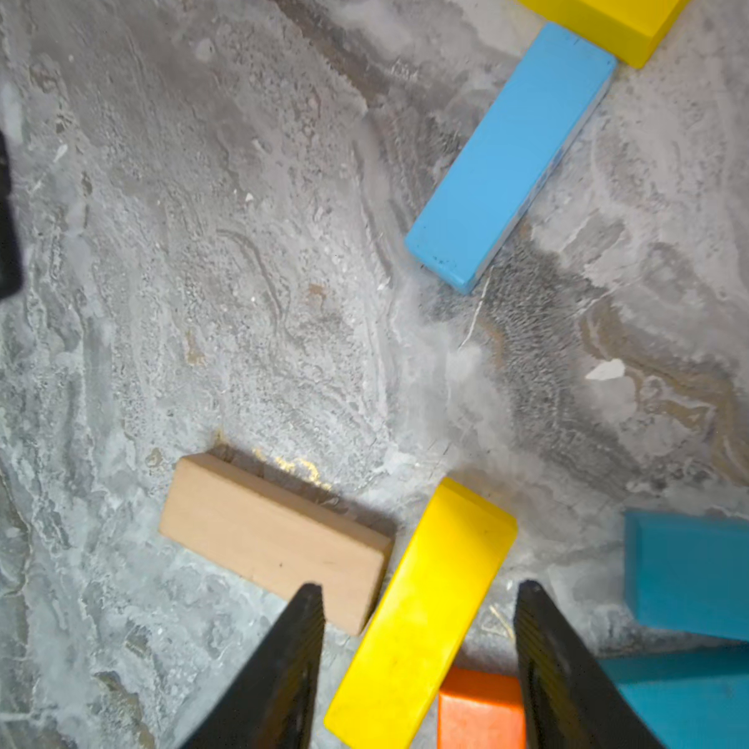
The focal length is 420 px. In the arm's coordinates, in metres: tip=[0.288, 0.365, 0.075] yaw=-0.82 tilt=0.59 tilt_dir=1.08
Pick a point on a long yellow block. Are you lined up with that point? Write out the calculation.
Long yellow block: at (449, 565)
Going straight down, the gripper lands at: (454, 546)
Error right in the image ≈ -0.002 m
Error up in the image ≈ -0.006 m
Image right, in the arm's axes = (cos(yaw), sin(yaw)) = (cos(-0.82), sin(-0.82)) = (0.682, -0.731)
Image up, in the arm's axes = (-sin(yaw), cos(yaw)) = (0.731, 0.682)
Move = error right * image right + error up * image up = -0.002 * (0.682, -0.731) + (-0.006) * (0.731, 0.682) = (-0.006, -0.003) m
Goal = tip + move = (0.288, 0.365) + (-0.006, -0.003) = (0.282, 0.362) m
Distance to move = sqrt((-0.006)^2 + (-0.003)^2) = 0.007 m
Lined up (within 0.02 m)? 0.007 < 0.02, so yes
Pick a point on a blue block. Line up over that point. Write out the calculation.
Blue block: at (557, 84)
Going straight down, the gripper lands at: (454, 546)
Error right in the image ≈ 0.035 m
Error up in the image ≈ 0.146 m
Image right, in the arm's axes = (cos(yaw), sin(yaw)) = (cos(-0.82), sin(-0.82)) = (0.682, -0.731)
Image up, in the arm's axes = (-sin(yaw), cos(yaw)) = (0.731, 0.682)
Move = error right * image right + error up * image up = 0.035 * (0.682, -0.731) + 0.146 * (0.731, 0.682) = (0.131, 0.074) m
Goal = tip + move = (0.288, 0.365) + (0.131, 0.074) = (0.419, 0.439) m
Distance to move = sqrt(0.131^2 + 0.074^2) = 0.150 m
Lined up already (within 0.02 m)? 0.150 >= 0.02, so no
